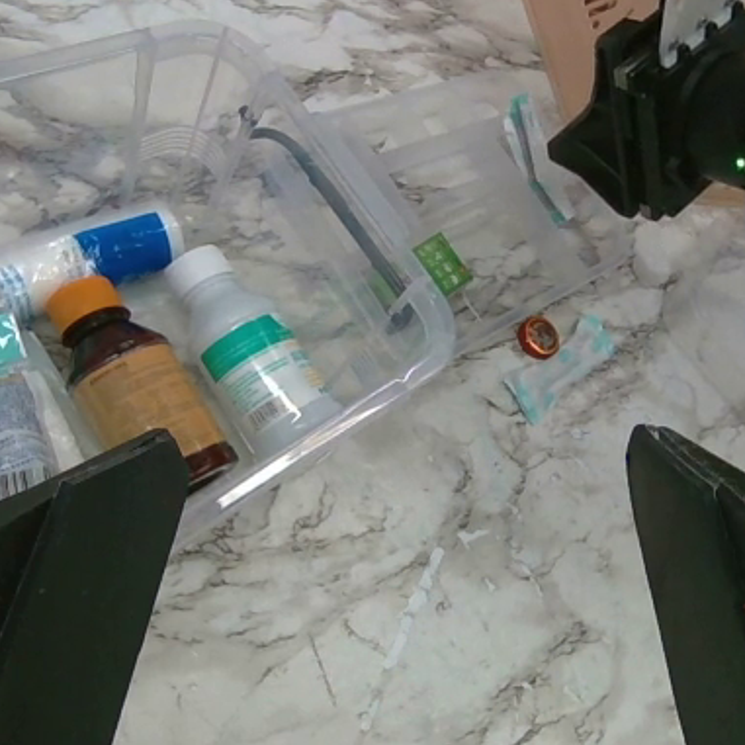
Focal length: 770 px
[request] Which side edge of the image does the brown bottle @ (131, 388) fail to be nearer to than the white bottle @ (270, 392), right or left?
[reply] right
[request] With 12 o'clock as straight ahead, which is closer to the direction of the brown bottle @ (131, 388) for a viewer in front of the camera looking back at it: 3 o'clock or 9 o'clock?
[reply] 3 o'clock
